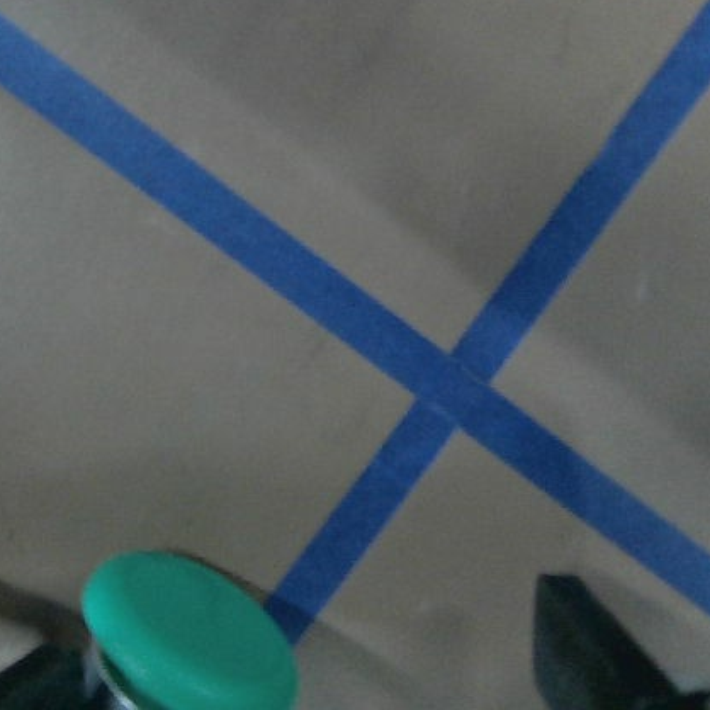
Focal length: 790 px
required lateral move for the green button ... left
